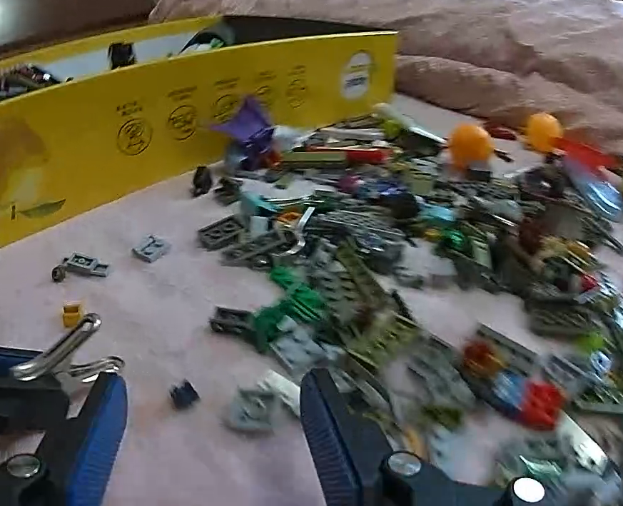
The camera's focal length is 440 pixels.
the spot at (x=5, y=163) z distance from camera	20.7 centimeters.
the spot at (x=220, y=459) z-depth	12.6 centimeters.
closest to lens, the spot at (x=429, y=402) or the spot at (x=108, y=186)	The spot at (x=429, y=402).
the spot at (x=51, y=492) depth value	6.2 centimeters.
